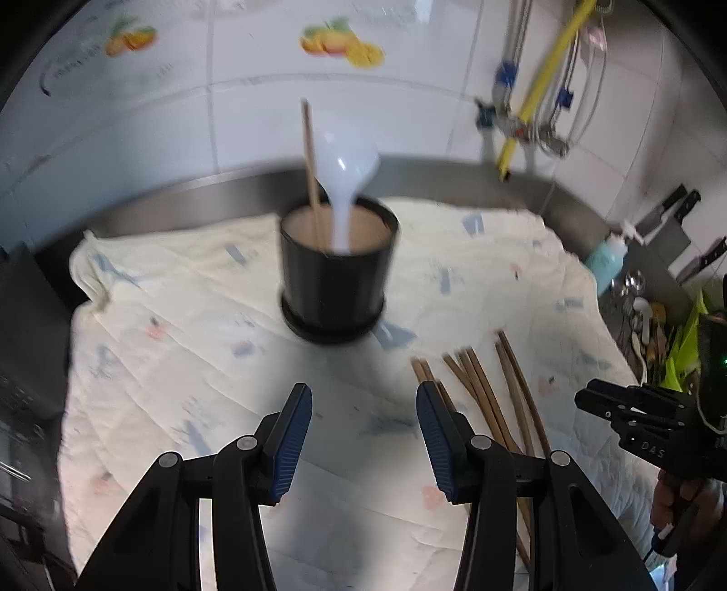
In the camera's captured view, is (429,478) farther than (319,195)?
No

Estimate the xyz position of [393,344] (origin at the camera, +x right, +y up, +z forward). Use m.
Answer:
(0.030, -0.030, 0.284)

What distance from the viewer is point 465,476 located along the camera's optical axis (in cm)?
6.5

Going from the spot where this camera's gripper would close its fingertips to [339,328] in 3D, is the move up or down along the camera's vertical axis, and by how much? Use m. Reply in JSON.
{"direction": "up", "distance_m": 0.023}

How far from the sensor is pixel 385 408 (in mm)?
238

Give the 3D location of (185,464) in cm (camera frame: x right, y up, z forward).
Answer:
(-5.8, -4.8, 6.8)

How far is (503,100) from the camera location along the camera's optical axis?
0.28 meters

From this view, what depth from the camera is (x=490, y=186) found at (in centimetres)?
41.9

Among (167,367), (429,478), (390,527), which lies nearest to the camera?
(390,527)

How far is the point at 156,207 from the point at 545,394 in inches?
19.63

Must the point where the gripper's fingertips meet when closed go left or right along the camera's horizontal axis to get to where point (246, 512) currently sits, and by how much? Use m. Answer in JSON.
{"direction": "left", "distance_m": 0.030}

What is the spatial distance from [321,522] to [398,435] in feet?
0.32

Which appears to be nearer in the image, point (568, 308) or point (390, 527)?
point (390, 527)

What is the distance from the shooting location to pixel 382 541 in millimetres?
164

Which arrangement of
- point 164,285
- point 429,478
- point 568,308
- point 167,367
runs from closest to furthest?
point 429,478
point 167,367
point 164,285
point 568,308

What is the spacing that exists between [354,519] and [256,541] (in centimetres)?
16.4

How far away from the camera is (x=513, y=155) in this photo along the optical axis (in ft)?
1.33

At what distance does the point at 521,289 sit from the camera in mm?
366

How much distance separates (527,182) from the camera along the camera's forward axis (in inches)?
17.33

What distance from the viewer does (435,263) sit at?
1.224 ft

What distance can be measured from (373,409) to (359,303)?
0.308ft

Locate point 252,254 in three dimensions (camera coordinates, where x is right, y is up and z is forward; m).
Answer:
(-0.144, 0.078, 0.336)

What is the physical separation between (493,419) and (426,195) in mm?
323

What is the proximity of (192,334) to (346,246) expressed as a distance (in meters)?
0.19

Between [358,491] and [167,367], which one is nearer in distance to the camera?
[358,491]

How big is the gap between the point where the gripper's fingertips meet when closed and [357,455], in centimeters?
11.2

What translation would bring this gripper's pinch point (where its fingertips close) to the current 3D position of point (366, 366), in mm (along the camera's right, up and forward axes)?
(3, -13, 134)
